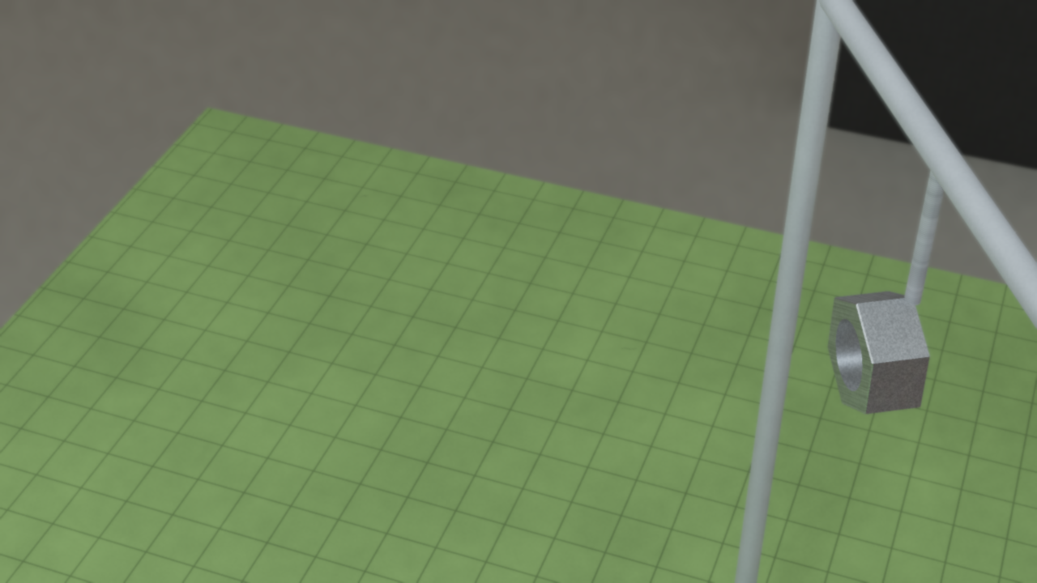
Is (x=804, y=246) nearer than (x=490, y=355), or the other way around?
(x=804, y=246)

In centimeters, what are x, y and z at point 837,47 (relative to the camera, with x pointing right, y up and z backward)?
(7.9, 6.1, -41.5)

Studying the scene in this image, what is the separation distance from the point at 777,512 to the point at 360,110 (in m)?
1.693

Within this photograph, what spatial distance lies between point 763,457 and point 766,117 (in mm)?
1832

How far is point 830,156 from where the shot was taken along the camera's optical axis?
2.222m

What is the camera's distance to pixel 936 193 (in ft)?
1.180

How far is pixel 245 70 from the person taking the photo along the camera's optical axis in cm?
237.3

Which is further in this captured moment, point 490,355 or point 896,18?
point 896,18

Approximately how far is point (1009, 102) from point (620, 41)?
577 millimetres

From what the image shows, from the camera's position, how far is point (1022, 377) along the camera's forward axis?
0.731 meters

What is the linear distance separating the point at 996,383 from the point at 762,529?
0.244m

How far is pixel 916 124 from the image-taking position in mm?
361

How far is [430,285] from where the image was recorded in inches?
30.57

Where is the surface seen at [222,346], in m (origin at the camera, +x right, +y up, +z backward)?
(-0.132, -0.025, -0.741)

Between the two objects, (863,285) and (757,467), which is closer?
(757,467)

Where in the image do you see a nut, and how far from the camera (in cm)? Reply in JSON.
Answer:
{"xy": [877, 352], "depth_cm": 37.4}

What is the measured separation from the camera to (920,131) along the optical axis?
14.14 inches

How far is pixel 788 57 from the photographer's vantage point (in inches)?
95.13
